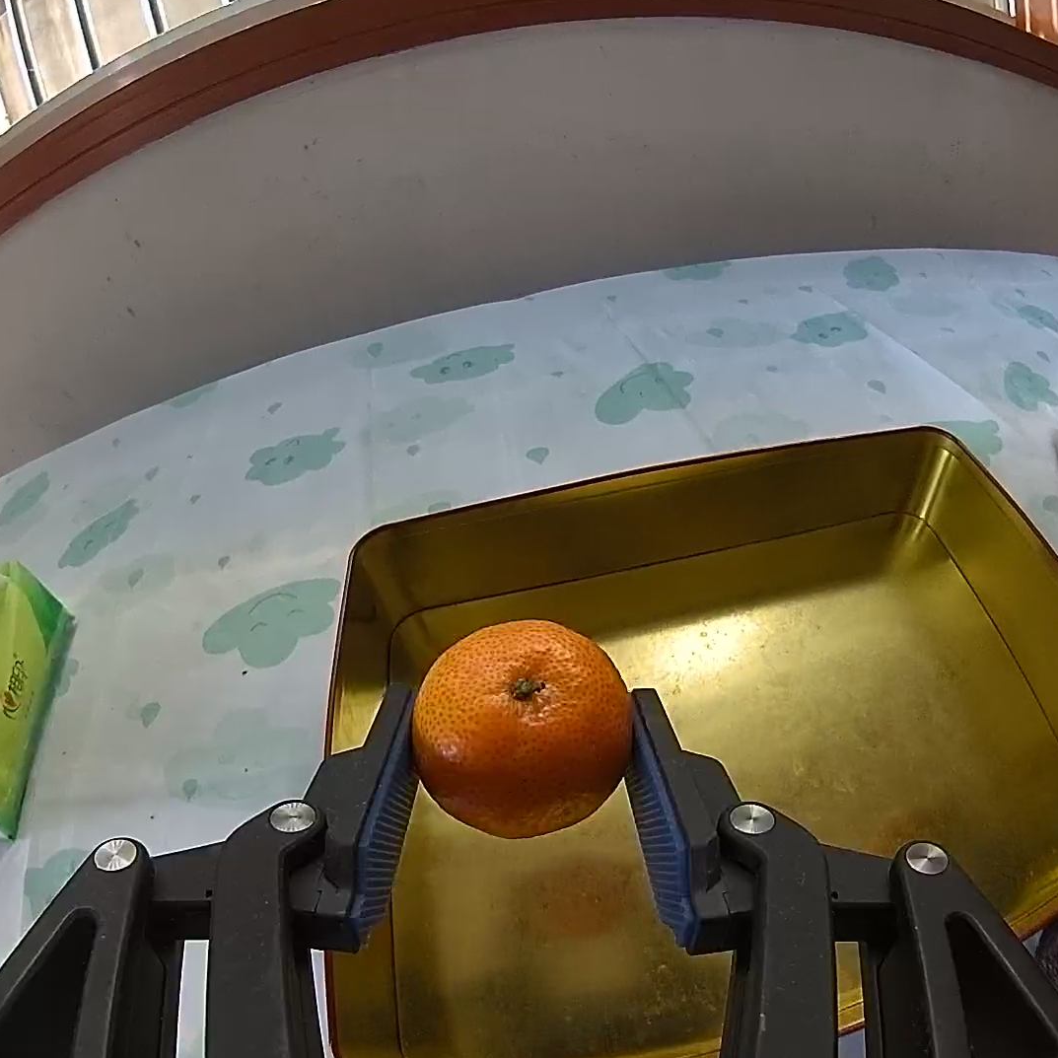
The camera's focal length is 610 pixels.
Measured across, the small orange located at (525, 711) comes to 1.5 in.
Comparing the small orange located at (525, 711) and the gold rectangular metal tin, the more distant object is the gold rectangular metal tin.
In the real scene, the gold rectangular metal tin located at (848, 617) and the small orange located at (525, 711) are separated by 6.5 in, point to point.
